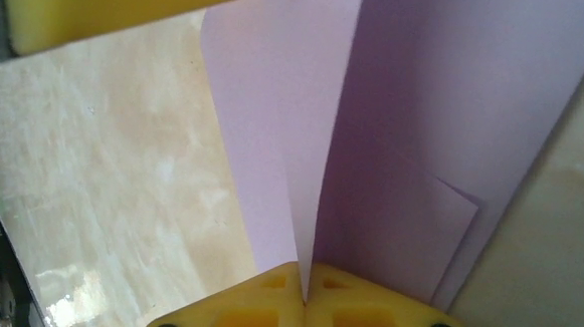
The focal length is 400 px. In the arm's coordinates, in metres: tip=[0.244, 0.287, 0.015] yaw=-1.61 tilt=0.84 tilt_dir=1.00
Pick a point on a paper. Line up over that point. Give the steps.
Paper: pixel (275, 45)
Spot straight below the gripper: (318, 277)
Offset right in the image ≈ -0.010 m
Offset up in the image ≈ 0.057 m
Image right, in the arm's axes = (cos(yaw), sin(yaw)) = (cos(-1.61), sin(-1.61)) = (-0.039, -0.999)
Image up, in the arm's axes = (-sin(yaw), cos(yaw)) = (0.999, -0.039)
Move = offset right * image right + offset up * image up = -0.010 * (-0.039, -0.999) + 0.057 * (0.999, -0.039) = (0.057, 0.008) m
Target = tip + move = (0.244, 0.287) + (0.057, 0.008) = (0.301, 0.295) m
Distance to move = sqrt(0.057^2 + 0.008^2) = 0.058 m
Lined up before the move (within 0.02 m)? 0.058 >= 0.02, so no
